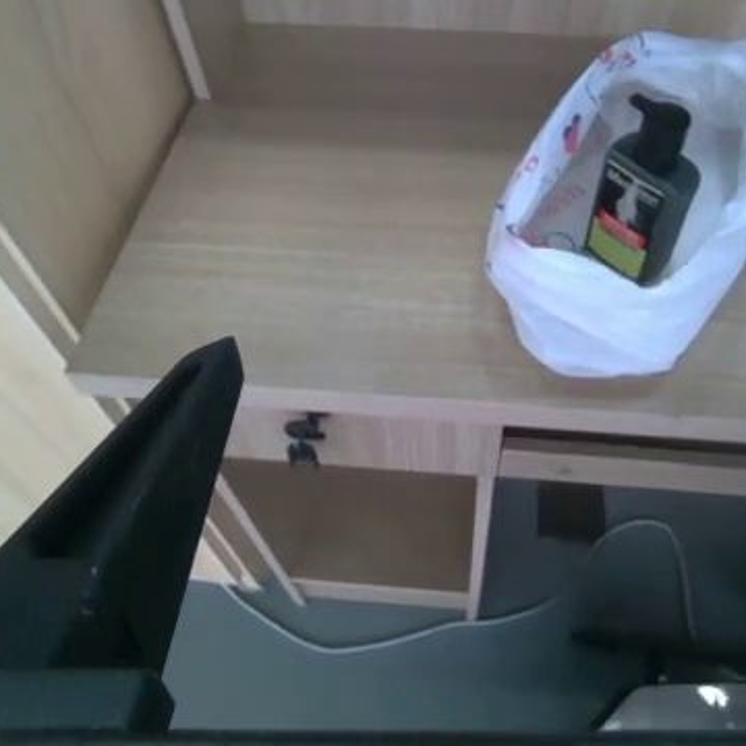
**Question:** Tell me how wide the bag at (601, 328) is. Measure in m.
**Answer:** 0.167 m

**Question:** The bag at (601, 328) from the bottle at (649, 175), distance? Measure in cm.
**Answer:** 11.4 cm

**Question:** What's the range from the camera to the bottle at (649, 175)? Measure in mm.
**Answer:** 456 mm

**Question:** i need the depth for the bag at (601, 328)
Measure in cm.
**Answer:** 43.3 cm

